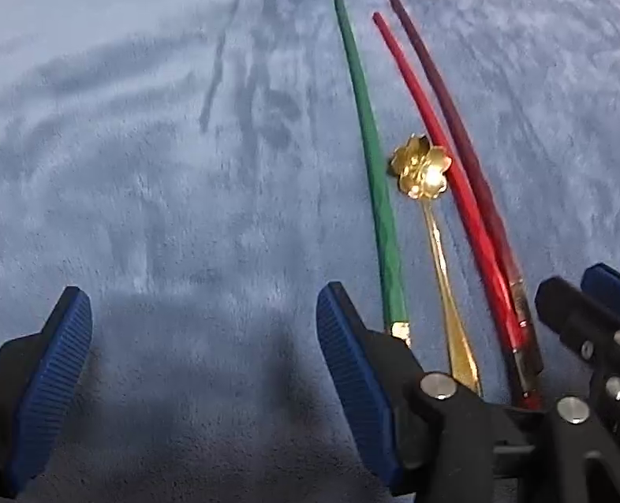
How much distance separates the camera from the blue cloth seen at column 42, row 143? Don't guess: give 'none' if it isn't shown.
about 18.5 centimeters
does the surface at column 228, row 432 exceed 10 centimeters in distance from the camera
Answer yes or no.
yes
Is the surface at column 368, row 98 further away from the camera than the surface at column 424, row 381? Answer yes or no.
yes
